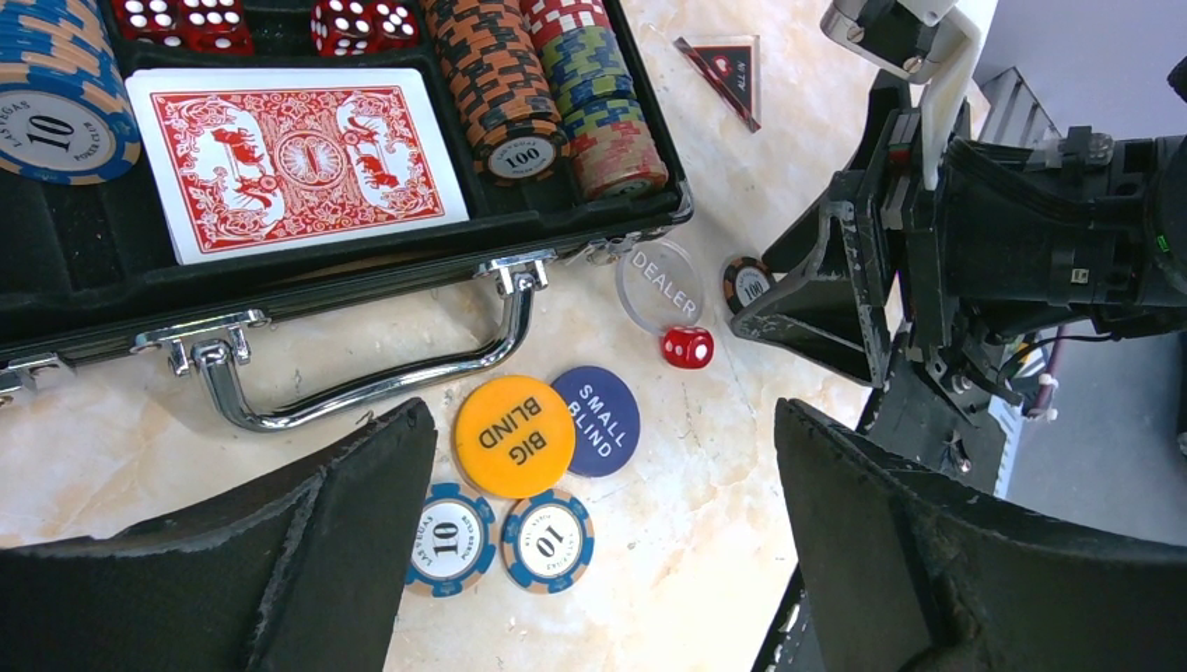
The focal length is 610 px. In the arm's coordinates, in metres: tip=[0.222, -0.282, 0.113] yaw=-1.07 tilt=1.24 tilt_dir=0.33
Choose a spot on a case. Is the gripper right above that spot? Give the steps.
Case: at (101, 297)
Going straight down, the gripper lands at: (486, 460)
Gap right in the image ≈ -0.118 m
Gap up in the image ≈ 0.030 m
Image right, in the arm's axes = (cos(yaw), sin(yaw)) = (cos(-1.07), sin(-1.07)) = (0.480, -0.877)
Image up, in the arm's axes = (-sin(yaw), cos(yaw)) = (0.877, 0.480)
Move = gap right * image right + gap up * image up = -0.118 * (0.480, -0.877) + 0.030 * (0.877, 0.480) = (-0.030, 0.118) m
Goal = tip + move = (0.222, -0.282) + (-0.030, 0.118) = (0.192, -0.164) m
Distance to move = sqrt((-0.030)^2 + 0.118^2) = 0.122 m
Lined up (within 0.02 m)? 0.122 >= 0.02, so no
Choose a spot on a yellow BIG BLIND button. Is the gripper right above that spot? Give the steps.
Yellow BIG BLIND button: at (513, 430)
Going straight down, the gripper lands at: (486, 460)
Gap right in the image ≈ 0.010 m
Gap up in the image ≈ 0.012 m
Image right, in the arm's axes = (cos(yaw), sin(yaw)) = (cos(-1.07), sin(-1.07)) = (0.480, -0.877)
Image up, in the arm's axes = (-sin(yaw), cos(yaw)) = (0.877, 0.480)
Move = gap right * image right + gap up * image up = 0.010 * (0.480, -0.877) + 0.012 * (0.877, 0.480) = (0.015, -0.003) m
Goal = tip + move = (0.222, -0.282) + (0.015, -0.003) = (0.237, -0.285) m
Distance to move = sqrt(0.015^2 + (-0.003)^2) = 0.015 m
Lined up (within 0.02 m)? 0.015 < 0.02, so yes
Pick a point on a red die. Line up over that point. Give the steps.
Red die: at (686, 343)
Going straight down, the gripper lands at: (486, 460)
Gap right in the image ≈ 0.087 m
Gap up in the image ≈ 0.057 m
Image right, in the arm's axes = (cos(yaw), sin(yaw)) = (cos(-1.07), sin(-1.07)) = (0.480, -0.877)
Image up, in the arm's axes = (-sin(yaw), cos(yaw)) = (0.877, 0.480)
Move = gap right * image right + gap up * image up = 0.087 * (0.480, -0.877) + 0.057 * (0.877, 0.480) = (0.092, -0.049) m
Goal = tip + move = (0.222, -0.282) + (0.092, -0.049) = (0.314, -0.331) m
Distance to move = sqrt(0.092^2 + (-0.049)^2) = 0.104 m
Lined up before the move (within 0.02 m)? 0.104 >= 0.02, so no
